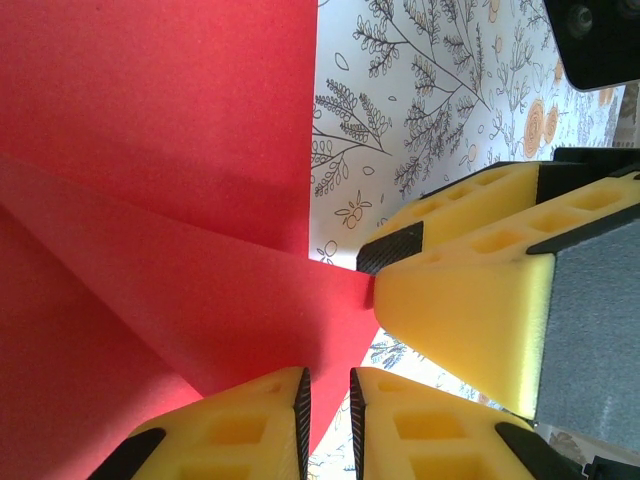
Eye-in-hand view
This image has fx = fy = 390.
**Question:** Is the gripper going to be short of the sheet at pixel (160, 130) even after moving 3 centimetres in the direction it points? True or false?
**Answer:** False

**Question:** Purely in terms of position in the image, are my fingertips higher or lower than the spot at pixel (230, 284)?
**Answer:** Lower

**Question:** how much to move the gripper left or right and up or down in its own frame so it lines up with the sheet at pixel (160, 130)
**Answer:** Left 3.6 centimetres / up 5.7 centimetres

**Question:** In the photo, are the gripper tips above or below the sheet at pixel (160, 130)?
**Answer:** Below

